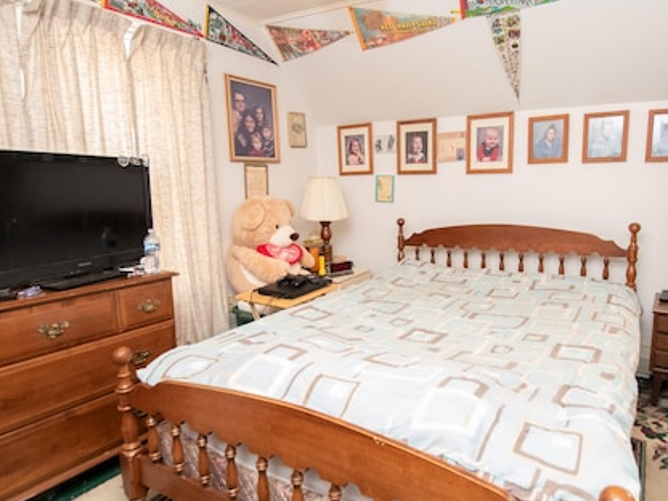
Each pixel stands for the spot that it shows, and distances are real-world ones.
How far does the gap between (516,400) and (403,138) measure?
9.99ft

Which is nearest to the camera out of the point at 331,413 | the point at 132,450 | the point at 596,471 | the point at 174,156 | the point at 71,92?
the point at 596,471

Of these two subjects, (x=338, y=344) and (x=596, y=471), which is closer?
(x=596, y=471)

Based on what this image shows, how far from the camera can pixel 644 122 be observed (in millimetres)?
2974

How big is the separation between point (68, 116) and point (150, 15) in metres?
0.92

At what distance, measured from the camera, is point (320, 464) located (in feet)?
4.55

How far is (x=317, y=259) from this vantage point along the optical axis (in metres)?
3.89

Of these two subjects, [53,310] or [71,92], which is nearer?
[53,310]

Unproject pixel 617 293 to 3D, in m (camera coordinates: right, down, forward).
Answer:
(1.87, 0.28, 2.77)

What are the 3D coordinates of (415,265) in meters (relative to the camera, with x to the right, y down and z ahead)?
(0.70, 0.13, 3.72)

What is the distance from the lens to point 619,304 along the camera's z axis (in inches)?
101

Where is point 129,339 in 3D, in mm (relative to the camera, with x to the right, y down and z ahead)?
(-1045, 464, 2449)

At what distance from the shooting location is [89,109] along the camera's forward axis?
2.72 m

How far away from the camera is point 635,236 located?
9.72ft

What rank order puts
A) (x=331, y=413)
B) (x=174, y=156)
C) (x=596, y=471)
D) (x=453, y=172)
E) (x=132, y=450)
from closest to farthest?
1. (x=596, y=471)
2. (x=331, y=413)
3. (x=132, y=450)
4. (x=174, y=156)
5. (x=453, y=172)

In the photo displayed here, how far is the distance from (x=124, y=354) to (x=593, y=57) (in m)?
3.26

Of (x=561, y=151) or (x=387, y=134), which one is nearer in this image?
(x=561, y=151)

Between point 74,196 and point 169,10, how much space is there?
154 cm

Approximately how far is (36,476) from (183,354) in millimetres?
927

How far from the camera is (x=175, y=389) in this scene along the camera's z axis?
175 cm

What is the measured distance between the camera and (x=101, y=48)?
9.04ft

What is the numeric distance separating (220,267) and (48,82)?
153 cm

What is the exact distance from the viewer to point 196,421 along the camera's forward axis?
1.71m
